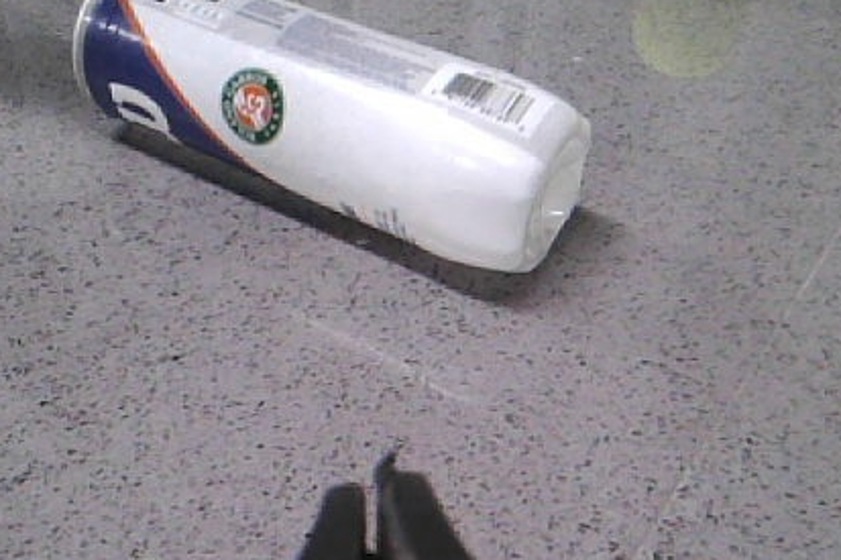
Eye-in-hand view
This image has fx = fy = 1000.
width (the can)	7 centimetres
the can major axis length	22 centimetres
